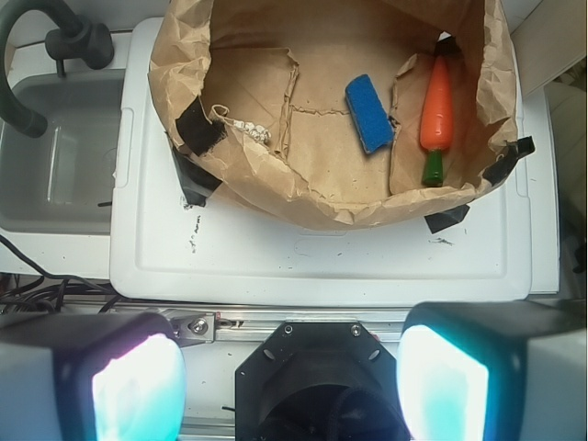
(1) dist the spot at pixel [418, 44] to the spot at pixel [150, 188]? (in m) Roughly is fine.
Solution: 0.31
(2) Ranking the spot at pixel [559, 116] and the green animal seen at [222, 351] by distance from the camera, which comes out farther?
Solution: not found
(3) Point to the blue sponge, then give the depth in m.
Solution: [369, 113], 0.28 metres
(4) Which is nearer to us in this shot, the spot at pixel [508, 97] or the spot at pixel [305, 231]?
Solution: spot at pixel [508, 97]
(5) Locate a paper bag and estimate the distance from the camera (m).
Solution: [277, 185], 0.17 metres
